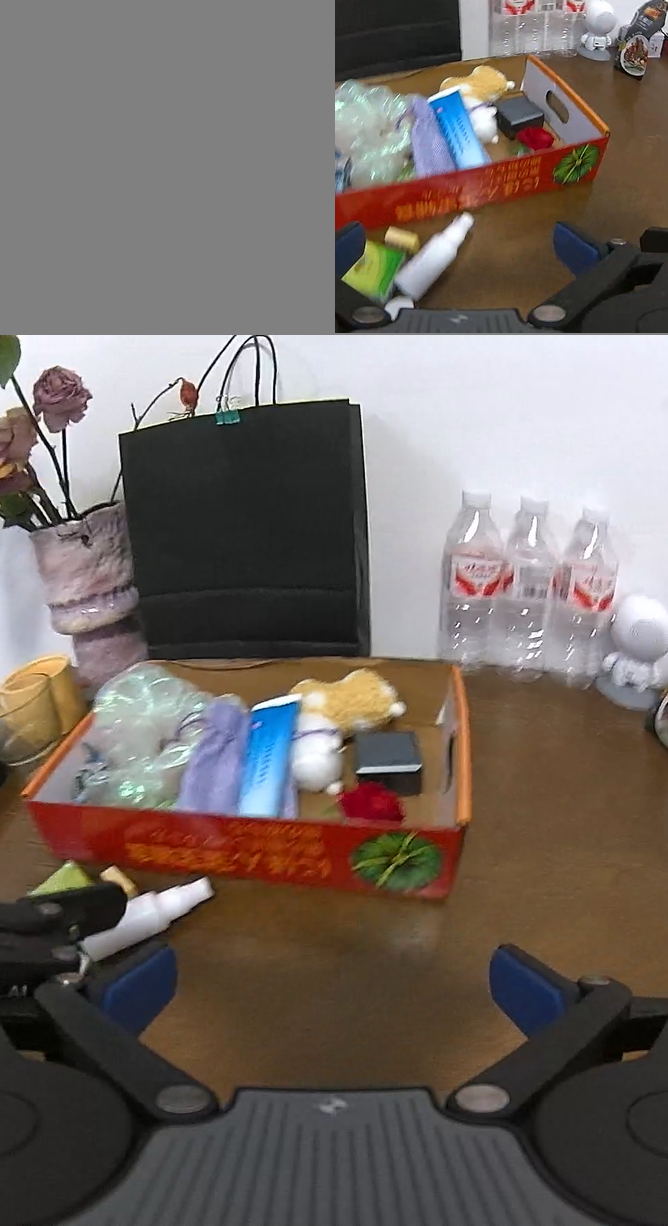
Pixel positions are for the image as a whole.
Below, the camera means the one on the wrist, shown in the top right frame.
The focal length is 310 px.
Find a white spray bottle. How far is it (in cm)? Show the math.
Pixel: (437, 261)
Opposite edges: (424, 243), (449, 265)
Size in pixels = sqrt((449 - 424)^2 + (265 - 243)^2) = 33 px
Real size: about 2.9 cm
Distance = focal length * real size / size in pixels = 310 * 2.9 / 33 = 27.2 cm
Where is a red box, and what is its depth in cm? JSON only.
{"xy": [464, 197], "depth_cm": 30.8}
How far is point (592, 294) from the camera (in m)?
0.065
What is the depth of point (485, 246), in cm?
29.3
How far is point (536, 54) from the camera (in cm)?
63.3
